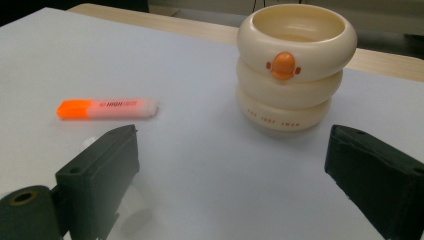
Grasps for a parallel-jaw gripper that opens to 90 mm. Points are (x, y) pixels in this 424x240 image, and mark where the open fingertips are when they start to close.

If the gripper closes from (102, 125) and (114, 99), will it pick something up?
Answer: Yes

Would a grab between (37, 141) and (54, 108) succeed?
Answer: No

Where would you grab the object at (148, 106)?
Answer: [[100, 130], [143, 94]]

